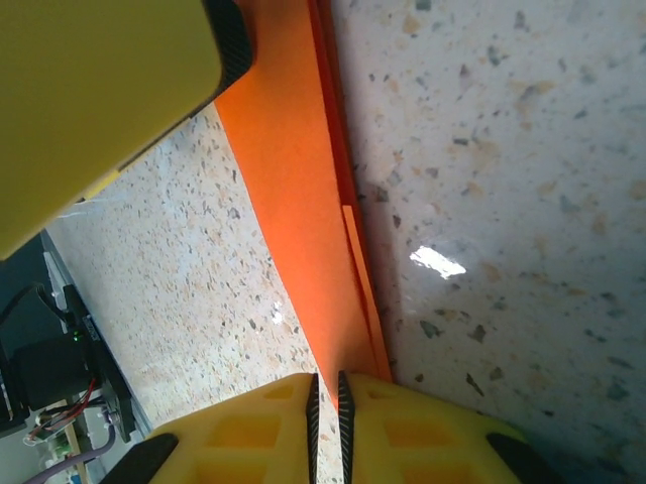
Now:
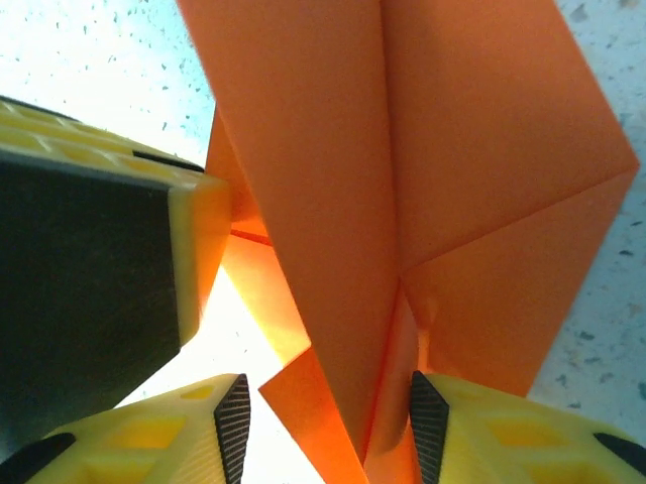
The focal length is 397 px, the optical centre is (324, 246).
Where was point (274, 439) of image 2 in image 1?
hidden
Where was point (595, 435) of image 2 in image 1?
on the gripper
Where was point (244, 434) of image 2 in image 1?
on the gripper
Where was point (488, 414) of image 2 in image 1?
on the gripper
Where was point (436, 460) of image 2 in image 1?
on the gripper
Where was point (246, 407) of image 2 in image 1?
on the gripper
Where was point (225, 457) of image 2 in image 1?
on the gripper
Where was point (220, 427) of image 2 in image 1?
on the gripper
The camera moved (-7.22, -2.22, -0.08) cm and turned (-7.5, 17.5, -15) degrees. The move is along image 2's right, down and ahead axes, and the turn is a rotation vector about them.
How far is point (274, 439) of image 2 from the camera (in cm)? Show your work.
Same point in image 1: hidden, so can't triangulate
Depth by eye: about 14.7 cm
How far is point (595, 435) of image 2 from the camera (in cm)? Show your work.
Same point in image 1: it moves with the camera, so can't triangulate
Depth by eye: about 6.2 cm
